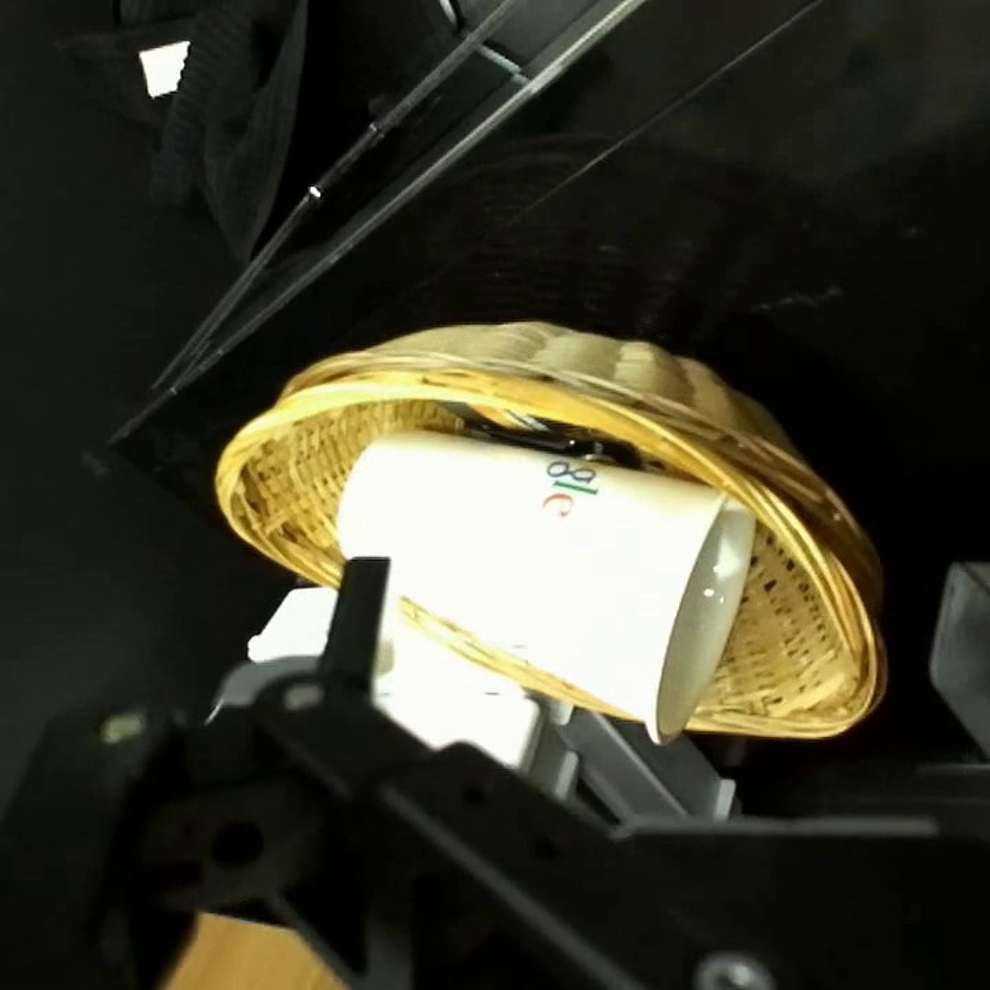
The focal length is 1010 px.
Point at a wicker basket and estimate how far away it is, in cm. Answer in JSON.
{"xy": [798, 682], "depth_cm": 33.5}
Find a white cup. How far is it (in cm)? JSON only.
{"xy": [572, 554], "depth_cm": 31.5}
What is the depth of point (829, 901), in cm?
8.7
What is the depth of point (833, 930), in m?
0.084
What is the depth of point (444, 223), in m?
0.334
